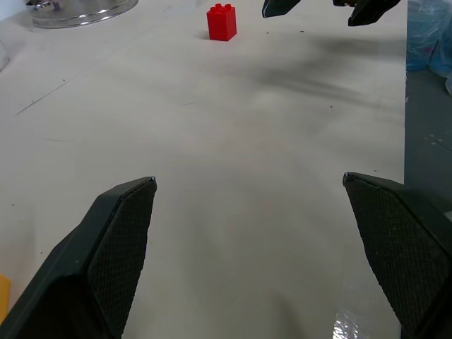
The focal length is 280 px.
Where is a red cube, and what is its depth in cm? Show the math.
Position in the image: (222, 24)
Opposite edges: (207, 22), (235, 22)
Size in the image = 235 - 207 = 28 px
Actual size ~ 3.9 cm
Depth = focal length * actual size / size in the image = 280 * 3.9 / 28 = 39.0 cm
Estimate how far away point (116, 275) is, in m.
0.066
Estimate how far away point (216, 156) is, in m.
0.231
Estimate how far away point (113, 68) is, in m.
0.378
